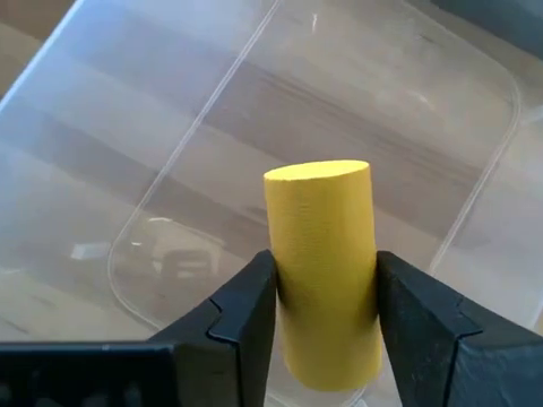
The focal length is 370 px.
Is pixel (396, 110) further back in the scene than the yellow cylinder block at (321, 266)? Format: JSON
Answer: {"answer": true}
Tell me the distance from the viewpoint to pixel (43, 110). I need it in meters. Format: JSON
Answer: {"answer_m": 0.158}
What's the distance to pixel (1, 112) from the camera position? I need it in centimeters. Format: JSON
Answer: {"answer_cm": 15.8}
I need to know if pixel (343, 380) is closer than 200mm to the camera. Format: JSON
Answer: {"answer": true}
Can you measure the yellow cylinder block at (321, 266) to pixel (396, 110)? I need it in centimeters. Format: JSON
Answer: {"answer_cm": 9.6}
